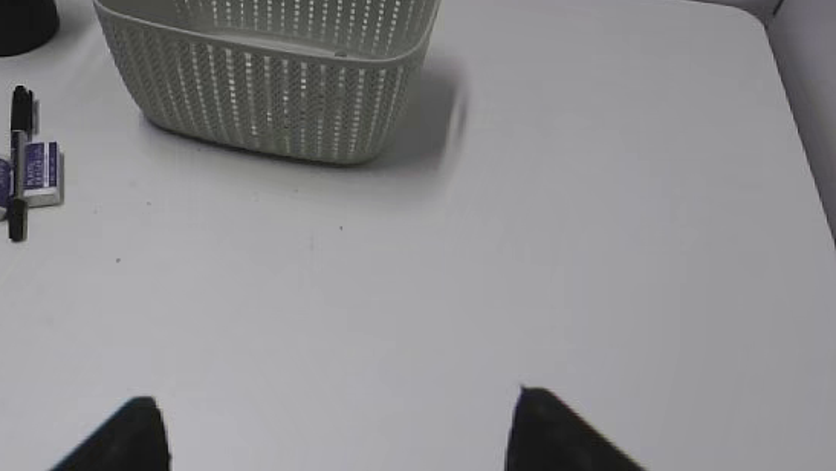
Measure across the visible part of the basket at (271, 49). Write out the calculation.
Actual size: about 18.7 cm
Edges: (115, 61), (422, 61)
Size in pixels = 422 - 115 = 307 px
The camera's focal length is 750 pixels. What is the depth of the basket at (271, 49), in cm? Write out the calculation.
Depth = focal length * actual size / size in pixels = 750 * 18.7 / 307 = 45.7 cm
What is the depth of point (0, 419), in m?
0.367
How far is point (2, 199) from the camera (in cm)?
44.5
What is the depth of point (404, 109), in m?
0.468
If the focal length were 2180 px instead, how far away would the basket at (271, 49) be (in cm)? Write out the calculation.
Depth = focal length * actual size / size in pixels = 2180 * 18.7 / 307 = 132.8 cm
